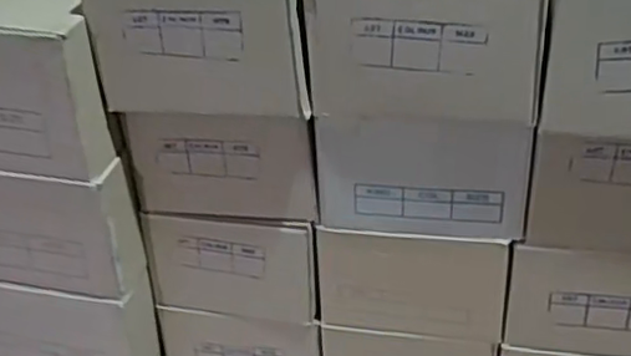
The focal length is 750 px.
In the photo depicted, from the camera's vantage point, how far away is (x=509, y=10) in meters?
0.426

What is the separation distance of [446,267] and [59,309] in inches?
12.18

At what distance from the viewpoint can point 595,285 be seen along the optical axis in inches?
21.31

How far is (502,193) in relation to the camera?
510 mm

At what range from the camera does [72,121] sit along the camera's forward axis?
482 mm

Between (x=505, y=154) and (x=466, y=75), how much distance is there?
0.067 meters

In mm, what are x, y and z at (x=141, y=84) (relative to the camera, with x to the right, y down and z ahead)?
(-118, -63, 496)

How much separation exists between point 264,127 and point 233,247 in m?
0.116

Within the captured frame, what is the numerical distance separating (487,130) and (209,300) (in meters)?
0.271

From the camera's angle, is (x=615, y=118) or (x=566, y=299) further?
(x=566, y=299)

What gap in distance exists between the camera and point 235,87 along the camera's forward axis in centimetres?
47.8

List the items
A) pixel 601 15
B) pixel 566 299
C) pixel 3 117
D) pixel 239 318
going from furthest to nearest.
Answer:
pixel 239 318, pixel 566 299, pixel 3 117, pixel 601 15

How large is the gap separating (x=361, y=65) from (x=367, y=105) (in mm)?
32

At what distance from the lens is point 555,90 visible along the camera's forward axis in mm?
450

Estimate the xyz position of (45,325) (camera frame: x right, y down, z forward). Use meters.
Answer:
(-0.222, 0.121, 0.605)

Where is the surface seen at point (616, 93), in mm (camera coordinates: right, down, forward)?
(175, -49, 445)

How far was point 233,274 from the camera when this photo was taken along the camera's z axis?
591mm

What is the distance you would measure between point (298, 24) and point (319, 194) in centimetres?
13.5

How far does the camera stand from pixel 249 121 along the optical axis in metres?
0.509

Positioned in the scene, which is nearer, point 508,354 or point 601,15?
point 601,15

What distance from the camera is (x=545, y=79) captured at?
1.466 feet

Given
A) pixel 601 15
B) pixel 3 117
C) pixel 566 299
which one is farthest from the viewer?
pixel 566 299

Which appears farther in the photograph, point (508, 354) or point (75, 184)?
point (508, 354)
